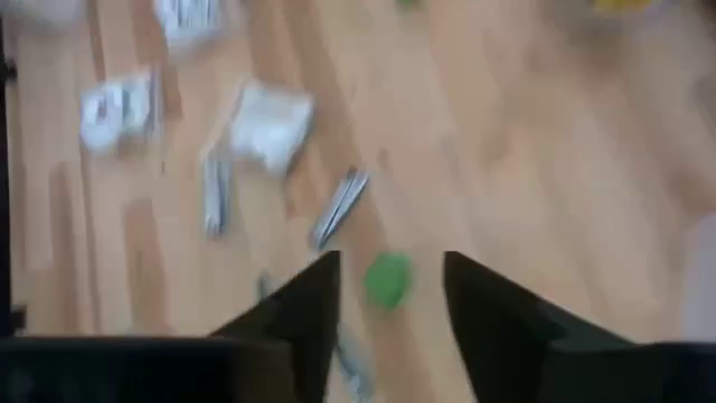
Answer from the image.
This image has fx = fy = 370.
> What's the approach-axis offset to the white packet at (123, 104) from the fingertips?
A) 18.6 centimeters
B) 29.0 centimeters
B)
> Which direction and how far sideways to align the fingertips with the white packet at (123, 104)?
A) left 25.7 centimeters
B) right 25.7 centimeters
A)
